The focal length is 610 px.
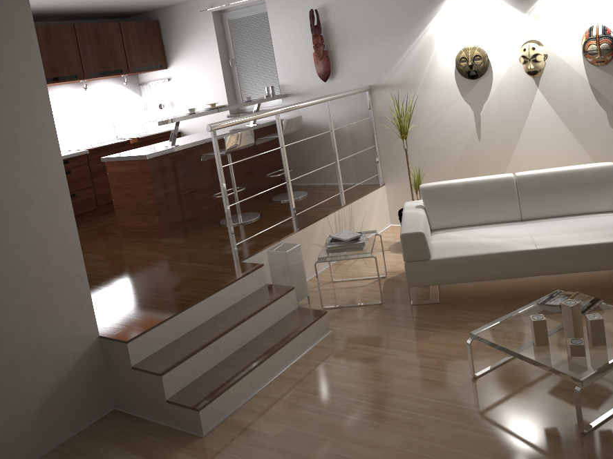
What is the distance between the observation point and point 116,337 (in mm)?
3632

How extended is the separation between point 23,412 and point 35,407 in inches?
2.5

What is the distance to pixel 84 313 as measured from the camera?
362cm

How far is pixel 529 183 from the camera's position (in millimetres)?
4550

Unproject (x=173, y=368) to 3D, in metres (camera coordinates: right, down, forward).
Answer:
(-0.73, 0.75, 3.52)

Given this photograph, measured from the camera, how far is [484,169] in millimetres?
5654

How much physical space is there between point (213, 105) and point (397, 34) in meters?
1.98

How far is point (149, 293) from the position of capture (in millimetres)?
4283

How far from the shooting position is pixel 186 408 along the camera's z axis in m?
3.40

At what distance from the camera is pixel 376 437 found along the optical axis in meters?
3.10

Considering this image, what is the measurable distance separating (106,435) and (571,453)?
237cm

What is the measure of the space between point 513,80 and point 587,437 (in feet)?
10.9

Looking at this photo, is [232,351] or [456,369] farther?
[232,351]

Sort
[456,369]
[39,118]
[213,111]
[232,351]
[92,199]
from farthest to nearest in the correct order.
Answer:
[92,199] → [213,111] → [232,351] → [456,369] → [39,118]

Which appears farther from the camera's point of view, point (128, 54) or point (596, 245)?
point (128, 54)

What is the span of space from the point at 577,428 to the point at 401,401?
86 cm

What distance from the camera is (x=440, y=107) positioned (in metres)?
5.70

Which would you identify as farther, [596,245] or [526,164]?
[526,164]

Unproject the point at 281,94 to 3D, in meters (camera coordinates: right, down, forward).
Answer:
(-0.28, -1.50, 6.66)

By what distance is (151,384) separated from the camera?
3.54 metres

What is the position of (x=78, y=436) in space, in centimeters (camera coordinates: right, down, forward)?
(-125, 112, 360)

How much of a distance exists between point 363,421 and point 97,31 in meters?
5.57

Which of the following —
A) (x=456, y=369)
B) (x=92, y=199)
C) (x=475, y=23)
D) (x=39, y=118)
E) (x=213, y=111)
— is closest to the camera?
(x=39, y=118)
